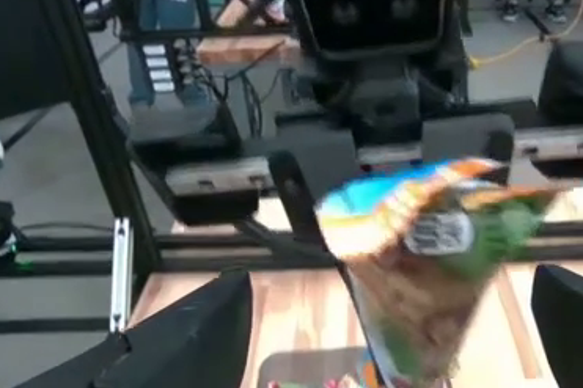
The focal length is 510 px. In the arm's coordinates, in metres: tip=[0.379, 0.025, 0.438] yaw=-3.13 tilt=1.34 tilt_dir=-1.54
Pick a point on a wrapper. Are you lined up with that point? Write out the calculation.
Wrapper: at (425, 226)
Where the gripper would land if it went straight down: (406, 292)
Offset right in the image: about 0.003 m
Offset up in the image: about -0.011 m, after correcting for the viewing angle (in raw pixels, the point is above the landing spot)
Image right, in the arm's axes = (cos(yaw), sin(yaw)) = (cos(-3.13), sin(-3.13)) = (-1.000, -0.012)
Image up, in the arm's axes = (-sin(yaw), cos(yaw)) = (0.012, -1.000)
Move = offset right * image right + offset up * image up = 0.003 * (-1.000, -0.012) + (-0.011) * (0.012, -1.000) = (-0.003, 0.011) m
Target = tip + move = (0.379, 0.025) + (-0.003, 0.011) = (0.376, 0.036) m
Length of the move = sqrt((-0.003)^2 + 0.011^2) = 0.011 m
Lined up (within 0.02 m)? 0.011 < 0.02, so yes
